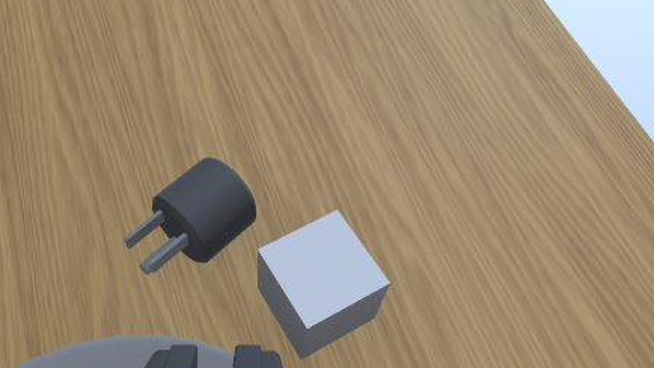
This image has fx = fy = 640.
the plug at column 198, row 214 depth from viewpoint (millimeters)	209
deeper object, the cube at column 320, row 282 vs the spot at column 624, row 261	spot at column 624, row 261
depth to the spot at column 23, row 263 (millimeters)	223
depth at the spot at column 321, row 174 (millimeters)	257
